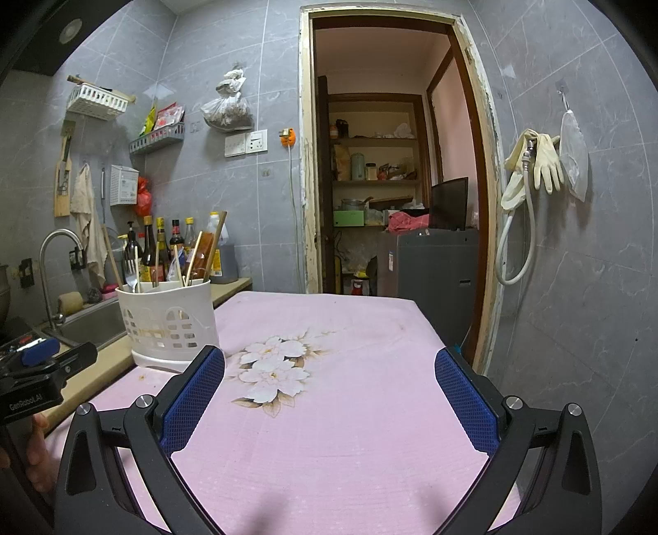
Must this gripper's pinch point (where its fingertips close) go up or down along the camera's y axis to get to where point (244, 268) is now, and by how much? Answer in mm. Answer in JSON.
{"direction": "up", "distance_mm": 61}

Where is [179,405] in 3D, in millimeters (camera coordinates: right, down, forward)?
(-49, 43, 65)

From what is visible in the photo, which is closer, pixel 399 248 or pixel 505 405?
pixel 505 405

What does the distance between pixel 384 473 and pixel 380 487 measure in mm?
16

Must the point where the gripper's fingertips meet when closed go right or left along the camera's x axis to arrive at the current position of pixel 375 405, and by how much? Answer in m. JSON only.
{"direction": "right", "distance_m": 0.053}

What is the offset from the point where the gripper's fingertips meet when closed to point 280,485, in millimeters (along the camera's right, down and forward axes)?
(-38, 134, 20)

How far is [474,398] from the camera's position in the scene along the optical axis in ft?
0.225

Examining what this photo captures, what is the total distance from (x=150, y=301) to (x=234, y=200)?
0.664 m

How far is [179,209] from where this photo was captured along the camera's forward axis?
0.887 meters

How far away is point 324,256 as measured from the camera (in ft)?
3.309

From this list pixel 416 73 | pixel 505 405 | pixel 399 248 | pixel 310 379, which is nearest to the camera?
pixel 505 405

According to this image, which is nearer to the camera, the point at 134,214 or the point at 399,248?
the point at 134,214

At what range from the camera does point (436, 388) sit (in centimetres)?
26.3

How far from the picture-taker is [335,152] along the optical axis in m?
1.985

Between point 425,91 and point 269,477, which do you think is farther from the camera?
point 425,91

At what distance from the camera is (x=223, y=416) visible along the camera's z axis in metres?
0.228

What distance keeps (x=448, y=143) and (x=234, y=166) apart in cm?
145.9

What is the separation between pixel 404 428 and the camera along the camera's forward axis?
21.0 centimetres

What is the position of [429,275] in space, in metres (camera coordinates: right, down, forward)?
(0.519, 0.002, 1.203)

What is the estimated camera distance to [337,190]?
6.804 ft

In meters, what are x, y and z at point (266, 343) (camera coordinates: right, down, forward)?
(-0.100, 0.114, 0.404)

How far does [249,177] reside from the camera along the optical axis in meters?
0.838

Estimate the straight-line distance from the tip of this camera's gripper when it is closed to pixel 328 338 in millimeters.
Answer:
302

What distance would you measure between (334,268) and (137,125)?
60.18 inches

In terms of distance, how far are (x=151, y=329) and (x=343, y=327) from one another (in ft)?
1.079

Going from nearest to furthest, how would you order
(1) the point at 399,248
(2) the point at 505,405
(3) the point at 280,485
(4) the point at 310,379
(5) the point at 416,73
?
(2) the point at 505,405, (3) the point at 280,485, (4) the point at 310,379, (1) the point at 399,248, (5) the point at 416,73

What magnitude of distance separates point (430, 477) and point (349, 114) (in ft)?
7.975
